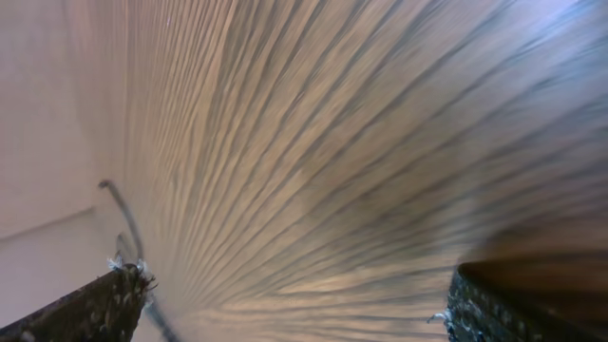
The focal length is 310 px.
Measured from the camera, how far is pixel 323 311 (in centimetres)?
16.1

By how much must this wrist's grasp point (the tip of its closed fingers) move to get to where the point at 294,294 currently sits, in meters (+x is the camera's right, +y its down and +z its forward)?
(-0.004, 0.037, 0.082)

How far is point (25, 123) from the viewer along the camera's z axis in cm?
46.5

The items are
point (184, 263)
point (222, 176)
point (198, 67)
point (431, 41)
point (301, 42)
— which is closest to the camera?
point (431, 41)

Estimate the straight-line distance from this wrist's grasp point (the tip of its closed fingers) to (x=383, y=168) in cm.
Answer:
4.5

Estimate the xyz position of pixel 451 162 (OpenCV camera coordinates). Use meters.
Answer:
(0.041, -0.002, 0.085)

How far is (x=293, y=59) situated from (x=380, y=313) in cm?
10.8

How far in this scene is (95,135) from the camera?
45.6 centimetres

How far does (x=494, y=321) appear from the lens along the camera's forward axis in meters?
0.075

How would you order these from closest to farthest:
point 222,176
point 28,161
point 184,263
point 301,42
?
1. point 301,42
2. point 222,176
3. point 184,263
4. point 28,161

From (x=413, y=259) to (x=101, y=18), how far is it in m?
0.297

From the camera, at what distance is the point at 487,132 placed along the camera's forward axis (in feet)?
0.247

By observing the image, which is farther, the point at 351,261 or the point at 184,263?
the point at 184,263

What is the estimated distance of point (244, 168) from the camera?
0.550 feet

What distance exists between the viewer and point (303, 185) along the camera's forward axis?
0.136m

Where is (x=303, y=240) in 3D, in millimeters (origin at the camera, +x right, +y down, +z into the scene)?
(1, 35, 151)

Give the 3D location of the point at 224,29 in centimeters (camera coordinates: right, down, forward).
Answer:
(-3.5, -6.3, 13.8)

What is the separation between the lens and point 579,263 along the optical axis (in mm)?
71

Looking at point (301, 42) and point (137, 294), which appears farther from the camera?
point (301, 42)

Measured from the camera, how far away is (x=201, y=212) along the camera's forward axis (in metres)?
0.239

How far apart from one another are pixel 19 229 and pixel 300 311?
94.7 centimetres

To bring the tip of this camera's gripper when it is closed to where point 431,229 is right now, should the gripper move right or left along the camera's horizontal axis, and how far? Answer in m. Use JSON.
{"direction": "right", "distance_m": 0.041}

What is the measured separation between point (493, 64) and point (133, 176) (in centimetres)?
38.6

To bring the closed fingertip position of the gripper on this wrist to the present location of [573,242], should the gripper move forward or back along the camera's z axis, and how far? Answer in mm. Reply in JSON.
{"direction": "back", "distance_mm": 24}

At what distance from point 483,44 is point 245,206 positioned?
14.4 centimetres

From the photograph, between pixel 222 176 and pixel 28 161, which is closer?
pixel 222 176

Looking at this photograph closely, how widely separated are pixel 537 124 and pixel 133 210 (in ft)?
1.569
